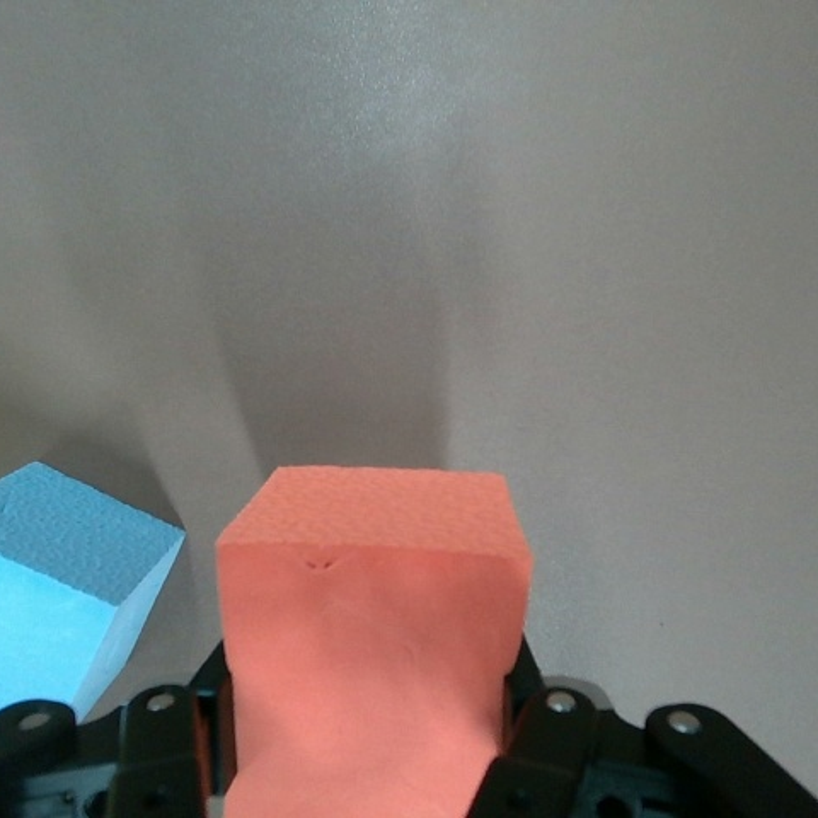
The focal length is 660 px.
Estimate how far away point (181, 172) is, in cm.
21.9
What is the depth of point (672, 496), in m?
0.241
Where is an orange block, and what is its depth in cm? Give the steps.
Pixel: (374, 583)
Edge pixels: (225, 642), (518, 642)
Size in pixels = 518 - 225 = 293 px
True size ≈ 5.6 cm
Depth = focal length × true size / size in pixels = 660 × 5.6 / 293 = 12.6 cm
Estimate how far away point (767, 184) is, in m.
0.221
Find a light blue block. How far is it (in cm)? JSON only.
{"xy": [26, 587], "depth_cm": 18.3}
